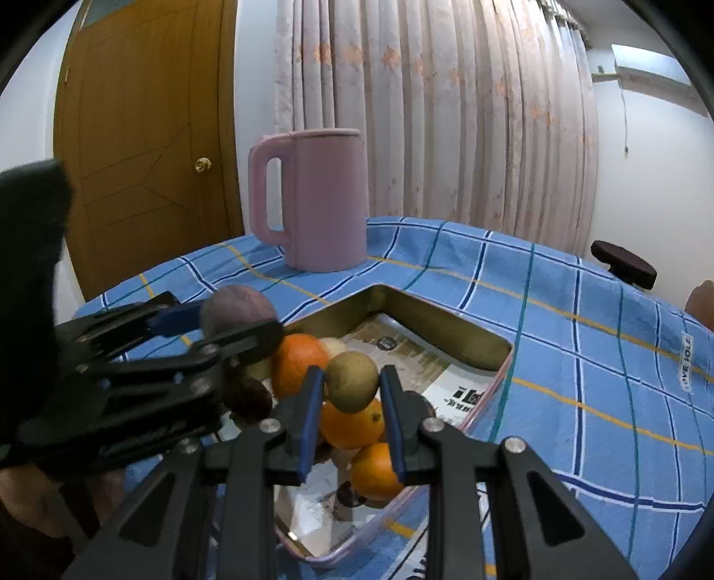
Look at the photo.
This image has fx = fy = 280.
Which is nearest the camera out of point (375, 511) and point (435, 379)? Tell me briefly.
Closer: point (375, 511)
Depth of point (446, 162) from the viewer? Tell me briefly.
Estimated at 1.067 meters.
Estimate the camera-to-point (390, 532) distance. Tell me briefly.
Looks like 0.112 meters.
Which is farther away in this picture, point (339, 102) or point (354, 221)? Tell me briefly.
That would be point (339, 102).
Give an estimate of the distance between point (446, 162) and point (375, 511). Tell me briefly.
My estimate is 1.294 meters.
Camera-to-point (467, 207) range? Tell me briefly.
Close to 1.208 meters.
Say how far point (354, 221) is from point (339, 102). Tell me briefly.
Best guess: 0.745 meters.
